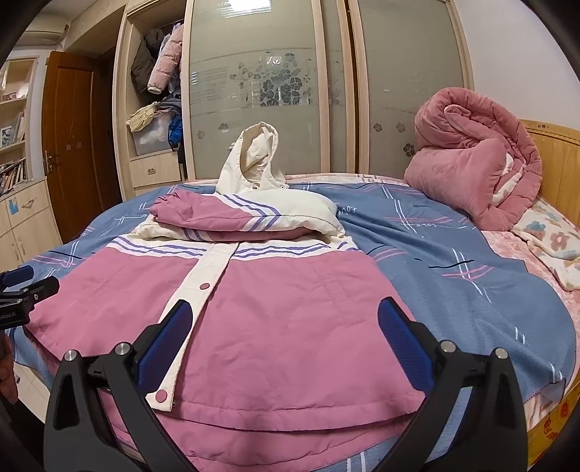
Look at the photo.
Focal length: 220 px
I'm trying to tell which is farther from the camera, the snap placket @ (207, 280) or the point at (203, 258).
point at (203, 258)
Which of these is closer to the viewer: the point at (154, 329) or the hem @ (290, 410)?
point at (154, 329)
